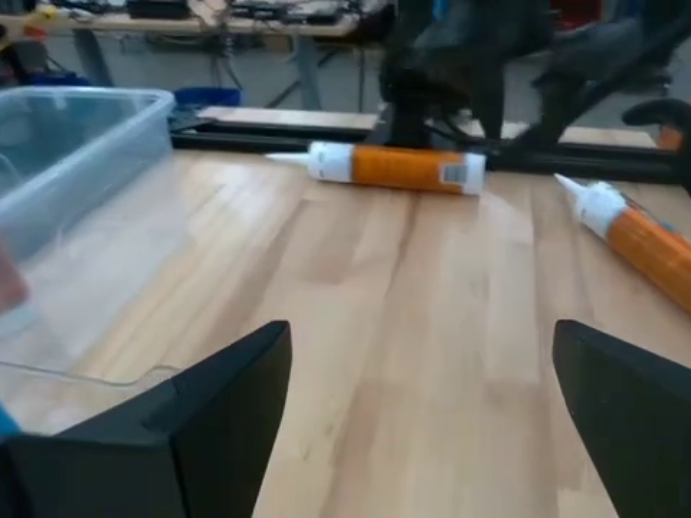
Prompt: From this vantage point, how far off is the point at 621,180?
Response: 579 mm

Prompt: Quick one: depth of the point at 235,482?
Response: 77 mm

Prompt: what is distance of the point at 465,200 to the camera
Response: 561 mm

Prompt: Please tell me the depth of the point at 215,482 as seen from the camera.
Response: 70 mm

